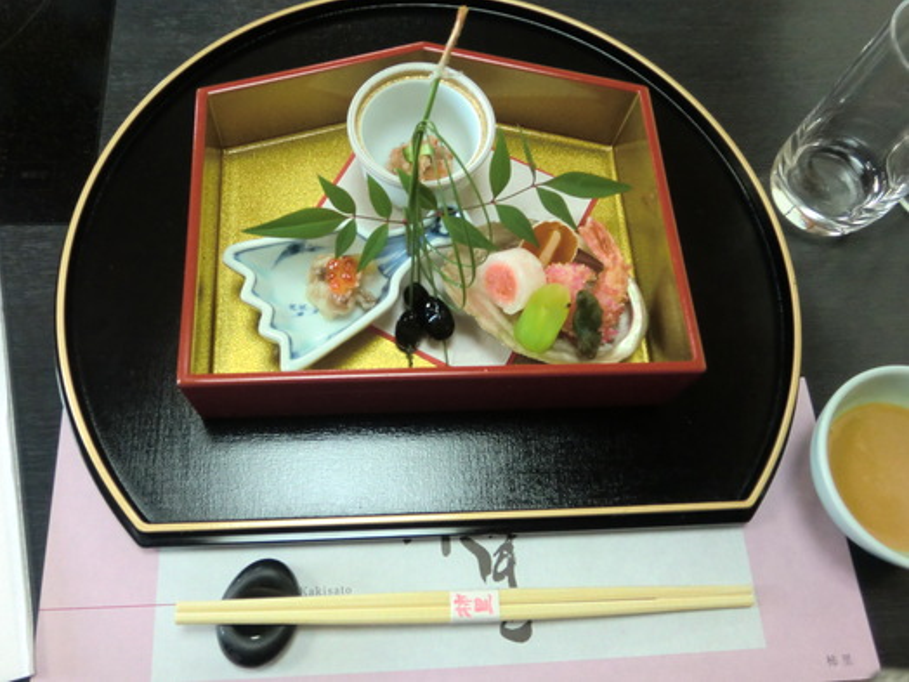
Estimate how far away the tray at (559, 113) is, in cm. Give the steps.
Opposite edges: (185, 230), (678, 230)
Real size ≈ 23.3 cm
Apparent size = 678 - 185 = 493 px
Focal length ≈ 760 px
Depth = focal length · real size / apparent size = 760 · 23.3 / 493 = 35.9 cm
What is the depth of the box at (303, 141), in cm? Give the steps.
Opposite edges: (185, 241), (681, 241)
Real size ≈ 23.5 cm
Apparent size = 681 - 185 = 496 px
Depth = focal length · real size / apparent size = 760 · 23.5 / 496 = 36.0 cm
